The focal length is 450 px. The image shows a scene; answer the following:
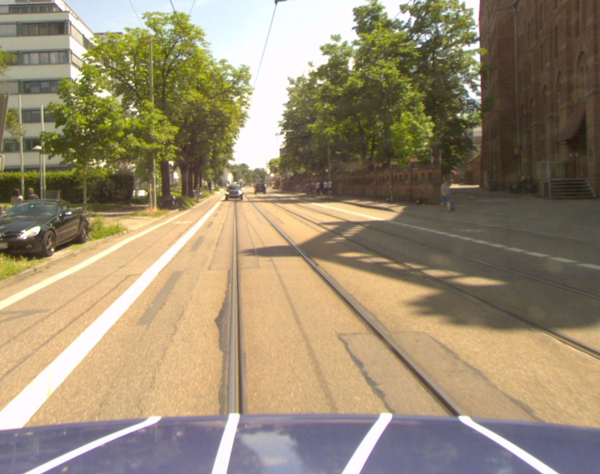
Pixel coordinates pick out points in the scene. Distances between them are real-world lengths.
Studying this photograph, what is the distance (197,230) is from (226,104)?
19.3 m

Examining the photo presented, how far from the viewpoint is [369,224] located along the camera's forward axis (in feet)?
60.3

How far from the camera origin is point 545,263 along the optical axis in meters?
9.71

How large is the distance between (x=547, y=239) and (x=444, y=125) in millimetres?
32239

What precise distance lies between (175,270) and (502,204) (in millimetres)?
21346

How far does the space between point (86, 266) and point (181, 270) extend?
2.54 m

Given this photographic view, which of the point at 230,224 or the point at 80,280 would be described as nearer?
the point at 80,280

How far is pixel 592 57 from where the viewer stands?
86.8ft

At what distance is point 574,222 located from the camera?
56.7 ft

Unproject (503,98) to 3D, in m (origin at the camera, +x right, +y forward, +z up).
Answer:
(21.22, 50.60, 15.03)

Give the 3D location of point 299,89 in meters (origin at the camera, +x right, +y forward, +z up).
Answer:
(-0.55, 75.86, 25.35)

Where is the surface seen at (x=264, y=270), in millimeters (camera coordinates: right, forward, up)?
(-779, 8875, -643)

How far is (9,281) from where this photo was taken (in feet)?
24.8

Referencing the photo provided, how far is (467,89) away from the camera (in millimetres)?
42349

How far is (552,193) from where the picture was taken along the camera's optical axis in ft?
94.0

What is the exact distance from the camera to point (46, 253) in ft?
31.1

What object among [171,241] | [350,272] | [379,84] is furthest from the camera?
[379,84]

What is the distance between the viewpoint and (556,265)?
9.49m

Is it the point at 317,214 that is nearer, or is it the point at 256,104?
the point at 317,214

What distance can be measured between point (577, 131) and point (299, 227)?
1976 centimetres

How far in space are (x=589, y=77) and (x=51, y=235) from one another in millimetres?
31168

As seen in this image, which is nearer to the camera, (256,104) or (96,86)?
(96,86)

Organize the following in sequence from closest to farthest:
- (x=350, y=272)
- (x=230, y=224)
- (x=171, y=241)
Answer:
1. (x=350, y=272)
2. (x=171, y=241)
3. (x=230, y=224)
